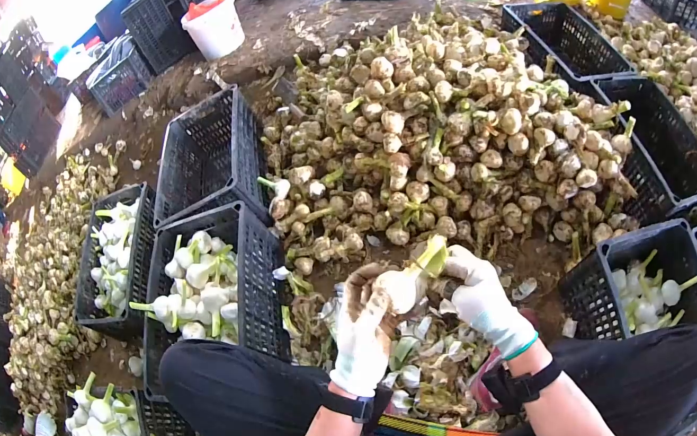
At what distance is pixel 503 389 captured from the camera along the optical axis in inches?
12.93

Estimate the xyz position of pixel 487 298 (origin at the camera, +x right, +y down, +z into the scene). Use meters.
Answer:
(0.155, 0.093, 0.339)

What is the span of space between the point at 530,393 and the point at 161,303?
747mm

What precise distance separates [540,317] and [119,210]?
1262 mm

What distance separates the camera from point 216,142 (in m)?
1.116

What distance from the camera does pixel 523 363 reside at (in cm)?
30.6

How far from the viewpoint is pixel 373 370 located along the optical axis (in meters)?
0.366

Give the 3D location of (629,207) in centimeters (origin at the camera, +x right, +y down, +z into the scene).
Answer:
(75.7, -3.0, 64.3)

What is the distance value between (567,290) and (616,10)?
1.430 meters

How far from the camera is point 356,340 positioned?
344 millimetres

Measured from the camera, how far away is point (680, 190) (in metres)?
0.587

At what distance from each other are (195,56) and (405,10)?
1035 millimetres

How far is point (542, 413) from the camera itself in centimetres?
27.2

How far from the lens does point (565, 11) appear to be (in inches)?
33.75

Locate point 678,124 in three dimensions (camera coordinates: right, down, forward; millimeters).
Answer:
(978, -298, 570)

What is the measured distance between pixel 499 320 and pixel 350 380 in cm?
18.6

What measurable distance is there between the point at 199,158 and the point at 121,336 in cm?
70.3

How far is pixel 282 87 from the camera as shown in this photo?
108.2 centimetres
